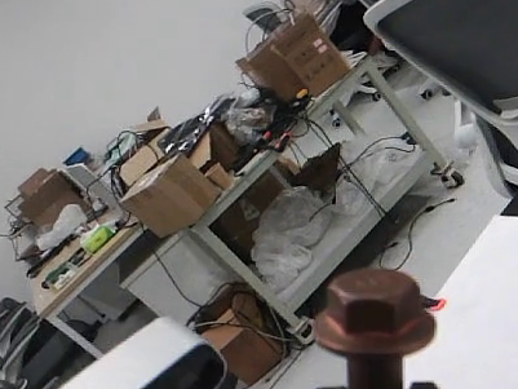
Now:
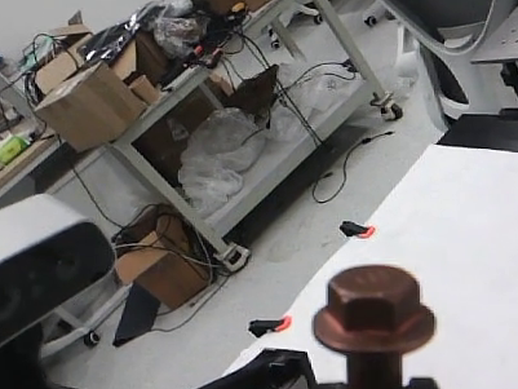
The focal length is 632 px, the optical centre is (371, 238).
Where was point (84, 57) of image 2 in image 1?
[163, 150]
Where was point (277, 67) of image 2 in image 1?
[339, 145]
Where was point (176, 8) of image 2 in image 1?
[245, 99]
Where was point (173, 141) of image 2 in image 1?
[245, 221]
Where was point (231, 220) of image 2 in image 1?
[302, 294]
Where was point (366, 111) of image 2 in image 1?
[427, 180]
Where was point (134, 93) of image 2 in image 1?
[210, 180]
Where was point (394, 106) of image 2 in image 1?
[455, 174]
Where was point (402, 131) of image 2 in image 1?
[464, 197]
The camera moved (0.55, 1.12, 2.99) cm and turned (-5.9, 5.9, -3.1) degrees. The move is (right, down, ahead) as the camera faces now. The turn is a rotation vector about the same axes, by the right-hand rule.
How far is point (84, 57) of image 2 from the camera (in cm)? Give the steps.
Same point in image 1: (163, 150)
Lens distortion: small
Without the rotation = (163, 150) rotated by (5.9, -5.9, 3.1) degrees = (90, 64)
Shift in y = 64 - 57 = 7 px, too small to triangulate
Estimated depth ≈ 236.9 cm
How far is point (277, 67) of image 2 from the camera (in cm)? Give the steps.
Same point in image 1: (339, 145)
Lens distortion: small
Without the rotation = (339, 145) rotated by (5.9, -5.9, 3.1) degrees = (279, 72)
Shift in y = 72 - 67 = 5 px, too small to triangulate
Estimated depth ≈ 288.2 cm
